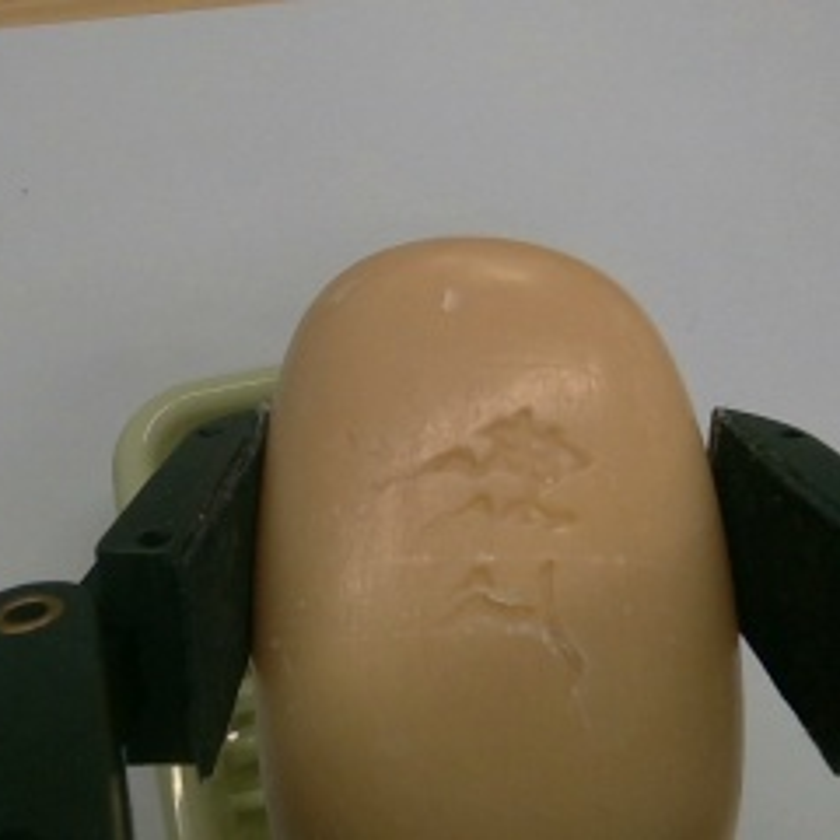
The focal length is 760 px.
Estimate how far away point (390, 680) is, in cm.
7.4
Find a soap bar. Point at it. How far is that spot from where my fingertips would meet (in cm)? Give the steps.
Where the fingertips would meet: at (474, 470), depth ≈ 11.4 cm
Soap bar: at (498, 638), depth ≈ 7.4 cm
Ahead = object depth − fingertip depth = 7.4 − 11.4 = -4.0 cm
Right of the fingertips ≈ -0.1 cm
Down from the fingertips ≈ 1.4 cm
Distance = √(ahead² + right² + down²) = √((-4.0)² + (-0.1)² + 1.4²) = 4.2 cm
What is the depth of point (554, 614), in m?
0.08
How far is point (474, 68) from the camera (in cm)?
29.2
